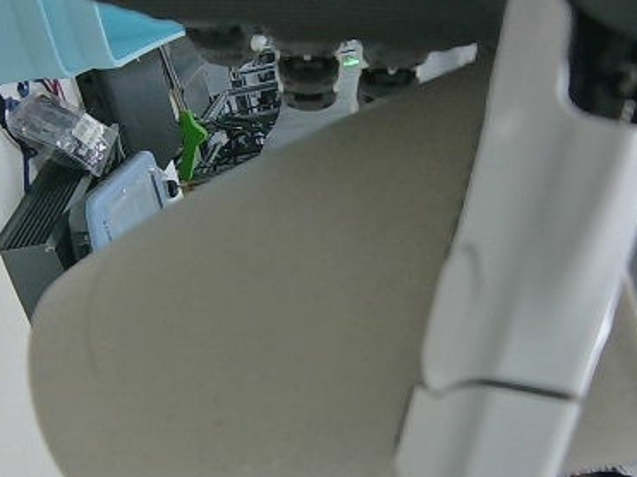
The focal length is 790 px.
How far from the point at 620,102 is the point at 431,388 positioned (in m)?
0.04

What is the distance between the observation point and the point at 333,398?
4.46 inches

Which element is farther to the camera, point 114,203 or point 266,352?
point 114,203

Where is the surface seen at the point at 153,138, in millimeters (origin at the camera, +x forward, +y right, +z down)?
(1116, -233, -142)

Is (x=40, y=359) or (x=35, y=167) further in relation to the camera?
(x=35, y=167)

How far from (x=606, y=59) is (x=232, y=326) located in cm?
6.7

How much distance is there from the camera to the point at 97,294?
0.13 meters

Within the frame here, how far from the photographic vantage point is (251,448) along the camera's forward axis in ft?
0.39

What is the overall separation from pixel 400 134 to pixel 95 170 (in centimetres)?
69.2

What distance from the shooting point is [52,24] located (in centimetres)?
48.3

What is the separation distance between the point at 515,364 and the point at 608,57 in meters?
0.03

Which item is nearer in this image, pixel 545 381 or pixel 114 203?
pixel 545 381

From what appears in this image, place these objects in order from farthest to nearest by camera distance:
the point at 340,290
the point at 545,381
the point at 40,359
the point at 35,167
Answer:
the point at 35,167, the point at 40,359, the point at 340,290, the point at 545,381

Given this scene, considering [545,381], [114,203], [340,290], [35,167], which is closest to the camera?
[545,381]

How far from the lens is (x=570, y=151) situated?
0.252ft

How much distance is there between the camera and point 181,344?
0.401ft

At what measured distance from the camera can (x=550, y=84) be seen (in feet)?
0.25

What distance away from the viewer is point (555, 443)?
8.7cm

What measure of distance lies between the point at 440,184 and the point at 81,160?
701 mm

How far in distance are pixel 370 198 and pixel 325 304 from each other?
0.66 inches

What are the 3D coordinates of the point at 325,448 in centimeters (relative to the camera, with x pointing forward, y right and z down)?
(11.6, 0.1, 3.1)

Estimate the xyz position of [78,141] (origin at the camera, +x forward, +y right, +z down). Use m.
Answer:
(0.774, -0.236, -0.095)

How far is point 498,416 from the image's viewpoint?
0.282 ft
